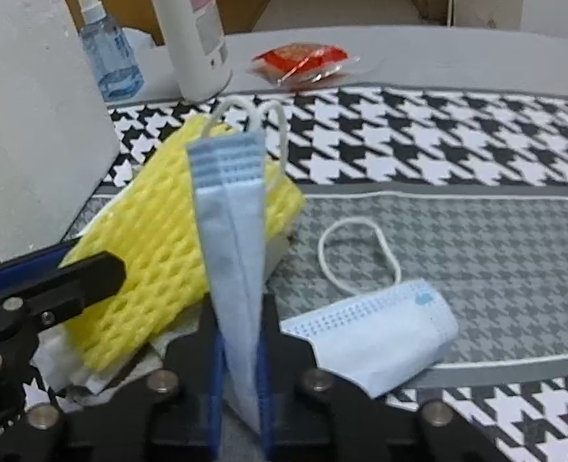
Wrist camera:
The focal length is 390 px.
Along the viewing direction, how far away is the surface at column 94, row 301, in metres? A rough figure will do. Around 0.13 m.
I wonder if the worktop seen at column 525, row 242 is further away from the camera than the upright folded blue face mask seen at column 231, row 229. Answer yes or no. yes
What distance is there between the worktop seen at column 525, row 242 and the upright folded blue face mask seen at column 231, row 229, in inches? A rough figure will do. It comes to 7 in.
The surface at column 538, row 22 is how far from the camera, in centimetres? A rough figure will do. Roughly 93 cm.
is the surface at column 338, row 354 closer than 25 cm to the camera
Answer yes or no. yes
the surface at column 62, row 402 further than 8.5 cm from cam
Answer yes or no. yes
